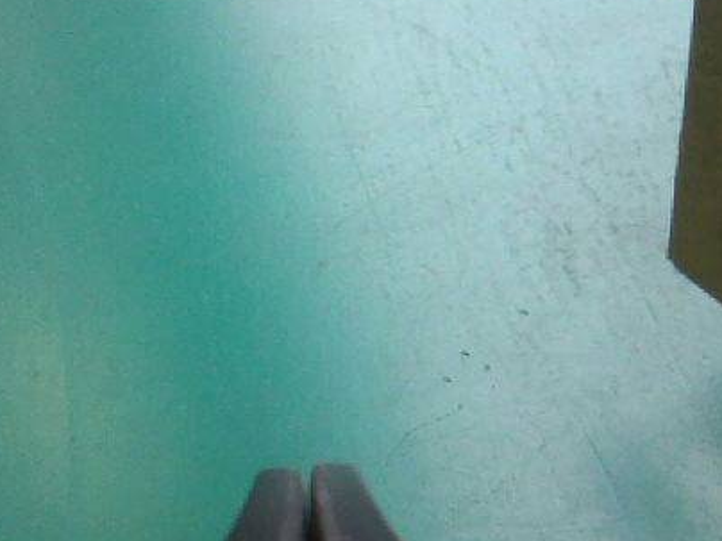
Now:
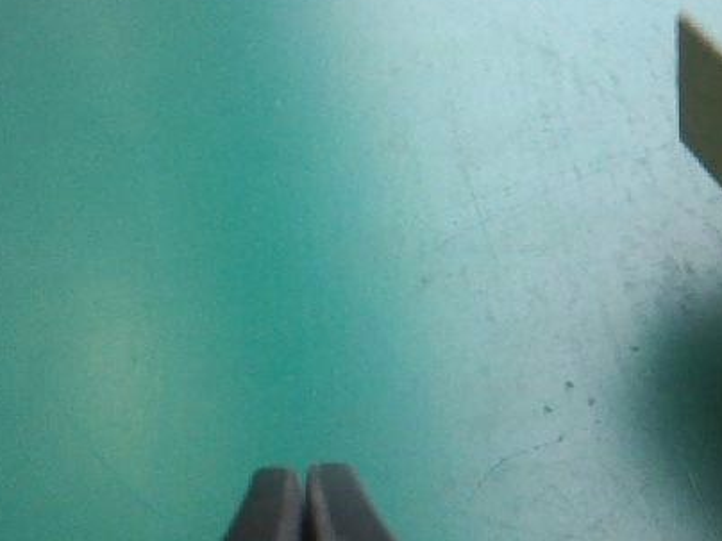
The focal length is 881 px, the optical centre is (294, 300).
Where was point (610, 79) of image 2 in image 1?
[483, 50]
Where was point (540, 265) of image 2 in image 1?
[430, 239]
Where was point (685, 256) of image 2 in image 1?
[564, 217]
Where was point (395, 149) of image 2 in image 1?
[282, 136]
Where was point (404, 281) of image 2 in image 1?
[301, 267]
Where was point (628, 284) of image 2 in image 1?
[514, 250]
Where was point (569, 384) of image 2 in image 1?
[465, 353]
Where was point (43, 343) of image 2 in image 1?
out of view
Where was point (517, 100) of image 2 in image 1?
[396, 78]
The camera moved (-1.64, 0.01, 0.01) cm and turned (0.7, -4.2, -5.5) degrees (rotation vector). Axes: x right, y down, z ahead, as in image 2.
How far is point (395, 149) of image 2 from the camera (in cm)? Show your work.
Match in image 1: (282, 136)
Lens distortion: small
With the camera's turn undone = (282, 136) rotated by (-0.7, 4.2, 5.5) degrees = (362, 149)
Disparity in x = 362 − 395 = -33 px
Pixels from centre = 362 − 294 = 68 px
Depth = (focal length × move right − pixels from centre × move ahead) ÷ disparity = (881 × (-1.64) − 68 × 0.01) ÷ (-33) = (-1444.84 − 0.68) ÷ (-33) = -1445.52 ÷ (-33) = 43.8 cm
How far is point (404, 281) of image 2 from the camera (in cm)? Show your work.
Match in image 1: (301, 267)
Lens distortion: small
With the camera's turn undone = (301, 267) rotated by (-0.7, 4.2, 5.5) degrees = (368, 282)
Disparity in x = 368 − 404 = -36 px
Pixels from centre = 368 − 294 = 74 px
Depth = (focal length × move right − pixels from centre × move ahead) ÷ disparity = (881 × (-1.64) − 74 × 0.01) ÷ (-36) = (-1444.84 − 0.74) ÷ (-36) = -1445.58 ÷ (-36) = 40.2 cm
